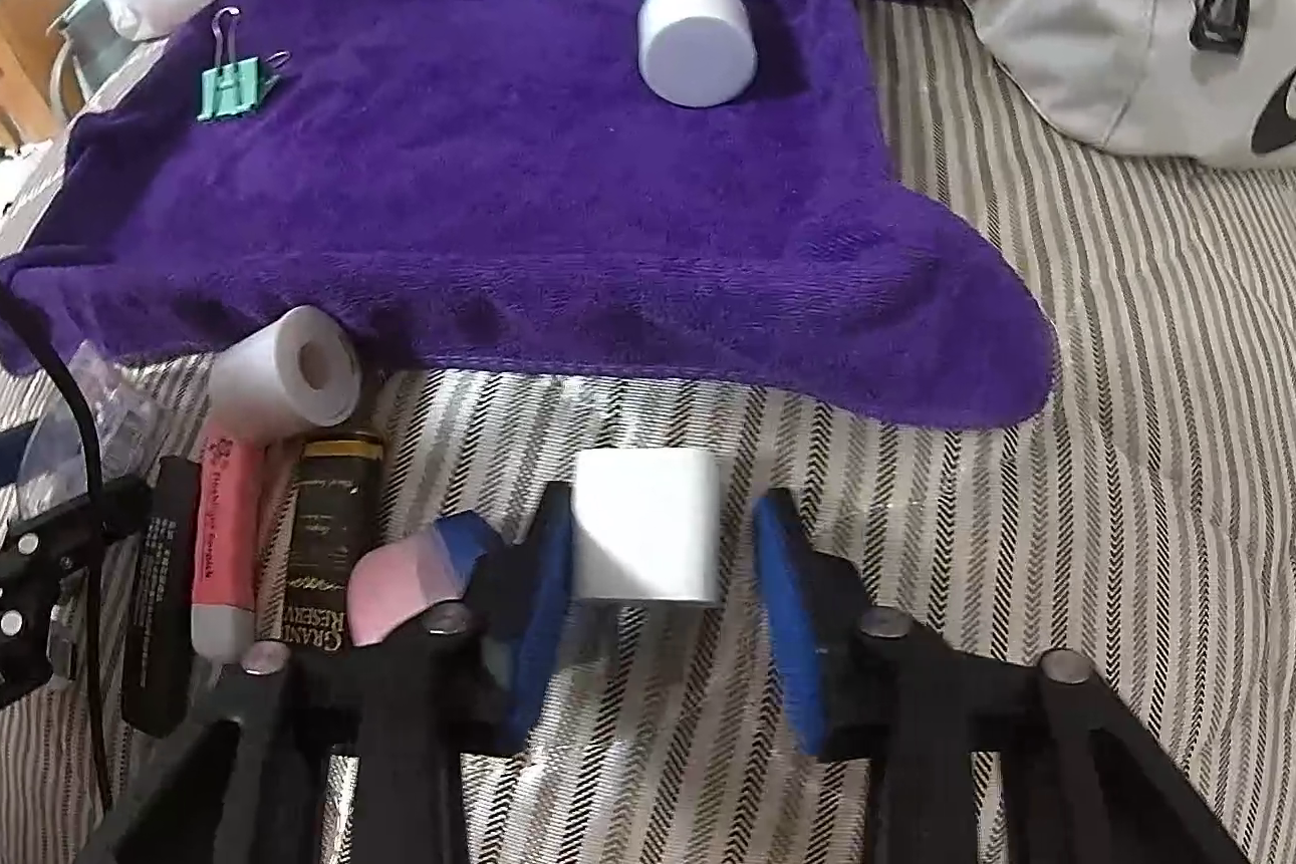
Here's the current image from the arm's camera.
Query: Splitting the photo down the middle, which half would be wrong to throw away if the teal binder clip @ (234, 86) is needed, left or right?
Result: Left
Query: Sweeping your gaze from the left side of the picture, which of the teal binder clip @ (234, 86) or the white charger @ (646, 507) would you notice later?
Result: The white charger
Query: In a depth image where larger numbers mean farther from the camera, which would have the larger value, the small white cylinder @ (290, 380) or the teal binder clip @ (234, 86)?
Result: The teal binder clip
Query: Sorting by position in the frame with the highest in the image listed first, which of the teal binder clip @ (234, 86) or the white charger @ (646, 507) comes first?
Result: The teal binder clip
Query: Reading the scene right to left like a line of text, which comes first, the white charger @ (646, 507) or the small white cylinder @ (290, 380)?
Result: The white charger
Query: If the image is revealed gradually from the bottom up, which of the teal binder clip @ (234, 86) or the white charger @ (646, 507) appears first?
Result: The white charger
